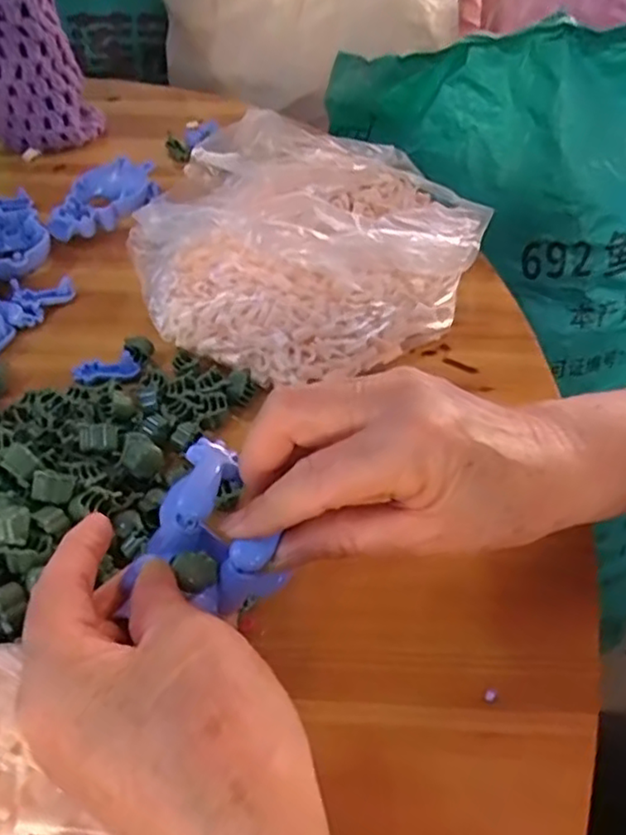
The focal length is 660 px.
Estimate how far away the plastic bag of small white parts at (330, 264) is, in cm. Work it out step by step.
Edges: (137, 211), (449, 329)
Real size ≈ 22.0 cm
Size in pixels = √((449 - 137)² + (329 - 211)²) = 334 px
Distance = focal length · real size / size in pixels = 660 · 22.0 / 334 = 43.5 cm
